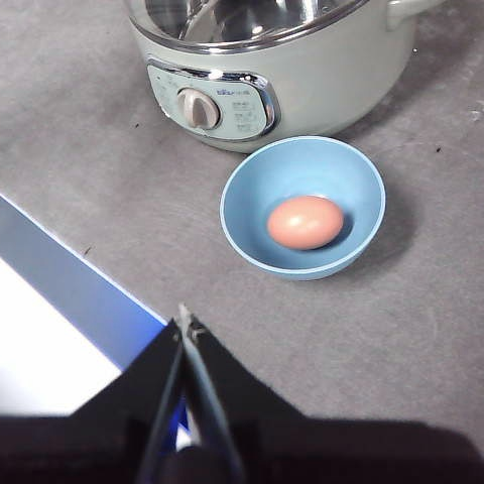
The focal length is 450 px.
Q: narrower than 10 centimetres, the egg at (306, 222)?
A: Yes.
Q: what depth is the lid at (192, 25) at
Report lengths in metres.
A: About 0.438 metres.
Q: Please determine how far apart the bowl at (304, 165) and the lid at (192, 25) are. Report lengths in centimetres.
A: About 18.0 centimetres.
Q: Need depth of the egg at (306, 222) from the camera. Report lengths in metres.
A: About 0.355 metres.
